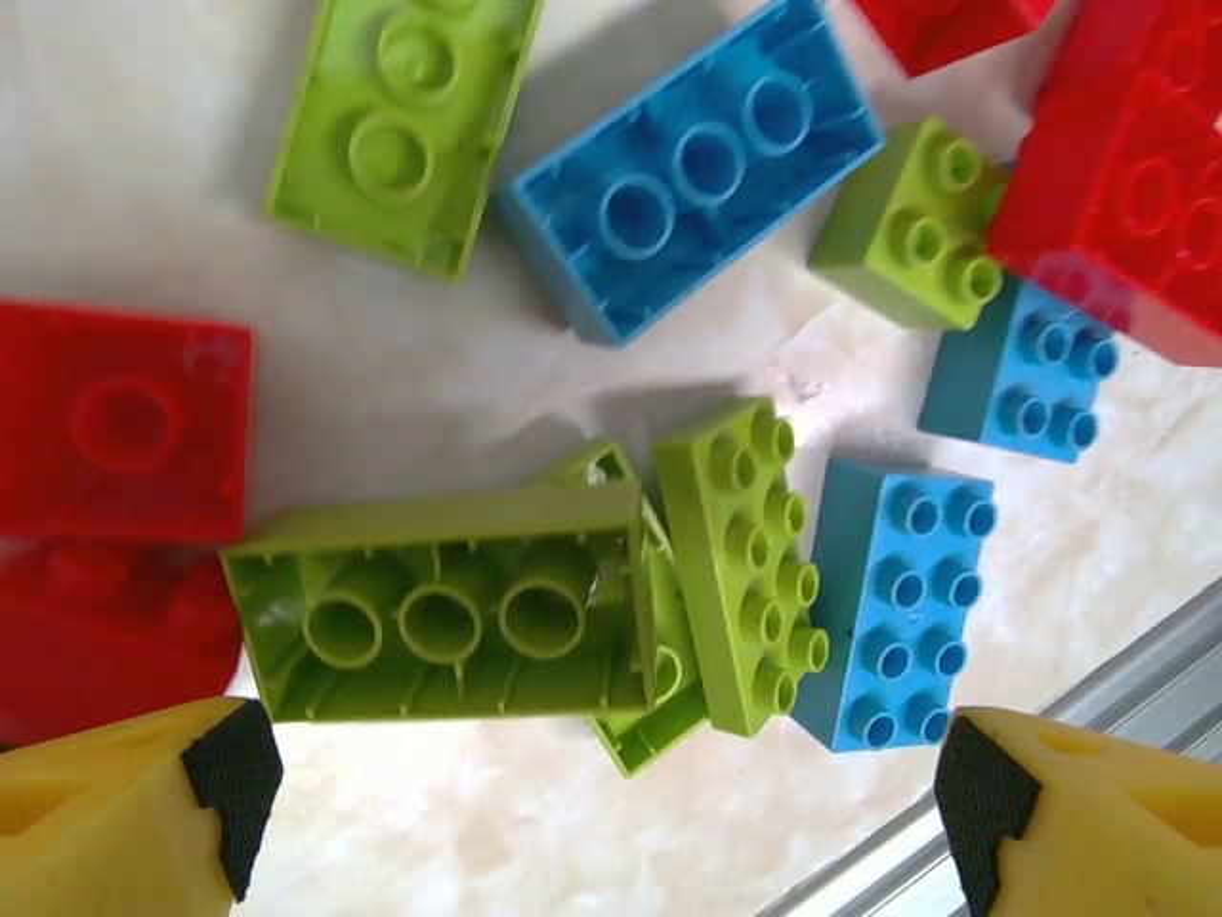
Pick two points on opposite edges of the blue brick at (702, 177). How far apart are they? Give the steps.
Real size ≈ 3.1 cm
Opposite edges: (645, 92), (749, 245)
Apparent size = √((749 − 645)² + (245 − 92)²) = 185 px
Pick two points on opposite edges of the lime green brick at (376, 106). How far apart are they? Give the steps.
Real size ≈ 3.2 cm
Opposite edges: (300, 85), (503, 141)
Apparent size = √((503 − 300)² + (141 − 85)²) = 211 px
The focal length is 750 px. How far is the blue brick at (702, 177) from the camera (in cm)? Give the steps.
Distance = focal length × real size ÷ apparent size = 750 × 3.1 ÷ 185 = 12.6 cm
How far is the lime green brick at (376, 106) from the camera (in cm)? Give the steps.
Distance = focal length × real size ÷ apparent size = 750 × 3.2 ÷ 211 = 11.4 cm
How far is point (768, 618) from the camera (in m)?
0.153
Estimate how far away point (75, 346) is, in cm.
10.1
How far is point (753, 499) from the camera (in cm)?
15.1
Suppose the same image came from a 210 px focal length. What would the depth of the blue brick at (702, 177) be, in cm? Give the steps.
Distance = focal length × real size ÷ apparent size = 210 × 3.1 ÷ 185 = 3.5 cm
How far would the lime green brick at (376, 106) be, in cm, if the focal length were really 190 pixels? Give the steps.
Distance = focal length × real size ÷ apparent size = 190 × 3.2 ÷ 211 = 2.9 cm
